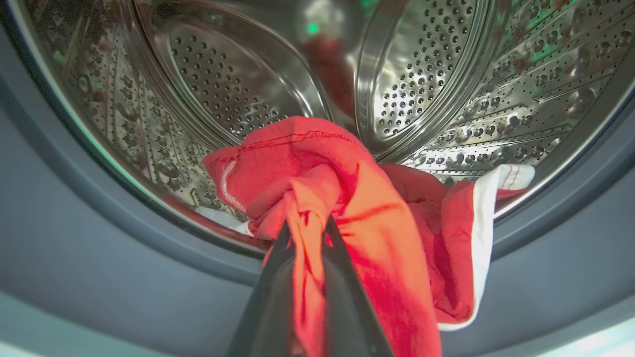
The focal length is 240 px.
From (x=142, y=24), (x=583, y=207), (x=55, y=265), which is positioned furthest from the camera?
(x=142, y=24)

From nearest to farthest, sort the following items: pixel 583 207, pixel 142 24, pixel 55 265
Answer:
pixel 55 265 < pixel 583 207 < pixel 142 24

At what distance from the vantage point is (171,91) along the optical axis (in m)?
0.356

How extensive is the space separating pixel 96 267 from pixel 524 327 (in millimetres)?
213

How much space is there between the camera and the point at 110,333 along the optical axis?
0.095m

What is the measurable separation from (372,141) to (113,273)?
0.359 metres

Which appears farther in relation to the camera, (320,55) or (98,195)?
(320,55)

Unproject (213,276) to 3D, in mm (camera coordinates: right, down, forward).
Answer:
(-66, 53, 148)

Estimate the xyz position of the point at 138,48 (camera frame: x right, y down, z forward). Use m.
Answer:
(-0.245, -0.194, 0.312)

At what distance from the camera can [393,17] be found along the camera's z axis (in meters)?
0.317

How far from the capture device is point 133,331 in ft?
0.335

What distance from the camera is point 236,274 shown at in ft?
0.494

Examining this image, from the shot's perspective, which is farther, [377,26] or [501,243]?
[377,26]

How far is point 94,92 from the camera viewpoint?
0.816ft

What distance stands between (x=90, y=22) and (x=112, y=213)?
0.894ft

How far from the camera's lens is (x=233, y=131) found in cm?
39.9

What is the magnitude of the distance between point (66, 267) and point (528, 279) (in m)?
0.226

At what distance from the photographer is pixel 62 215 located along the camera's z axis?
0.103 meters

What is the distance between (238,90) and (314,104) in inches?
4.78

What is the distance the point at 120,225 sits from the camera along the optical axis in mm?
129

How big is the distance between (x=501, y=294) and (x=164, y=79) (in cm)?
45.7

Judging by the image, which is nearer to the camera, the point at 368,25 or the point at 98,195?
the point at 98,195

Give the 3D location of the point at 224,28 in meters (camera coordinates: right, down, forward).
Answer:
(-0.132, -0.230, 0.329)
